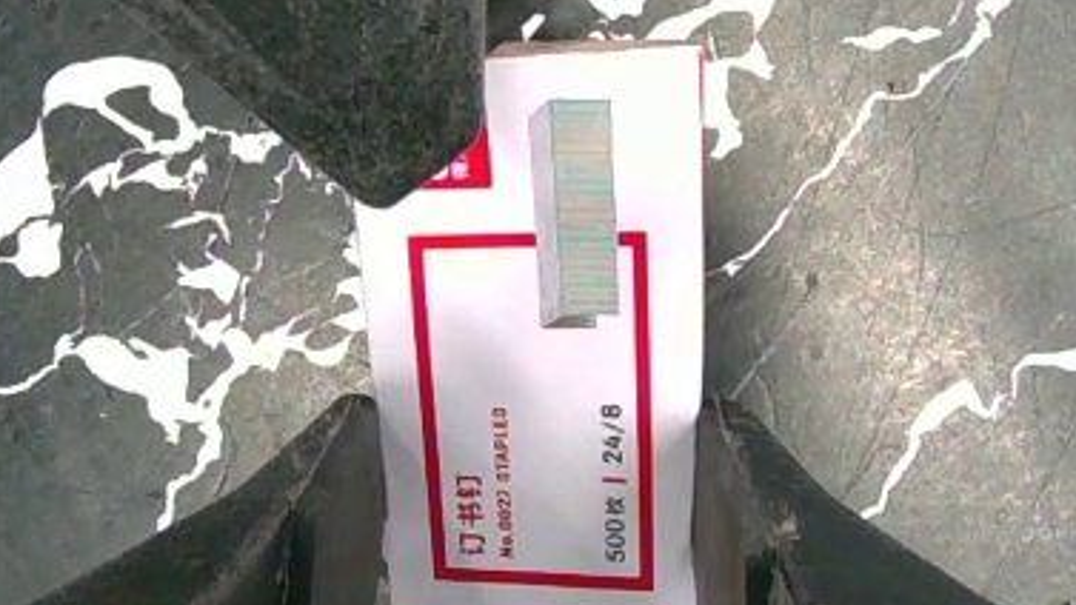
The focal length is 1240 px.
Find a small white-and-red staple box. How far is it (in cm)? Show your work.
Location: (549, 409)
Opposite edges: (370, 343), (701, 348)
Span in the image = √((701 − 370)² + (348 − 343)²) = 331 px
True span ≈ 3.8 cm
Depth = focal length × true span / span in the image = 1240 × 3.8 / 331 = 14.2 cm
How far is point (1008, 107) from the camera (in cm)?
16.5
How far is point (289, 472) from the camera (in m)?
0.116
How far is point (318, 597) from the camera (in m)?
0.101
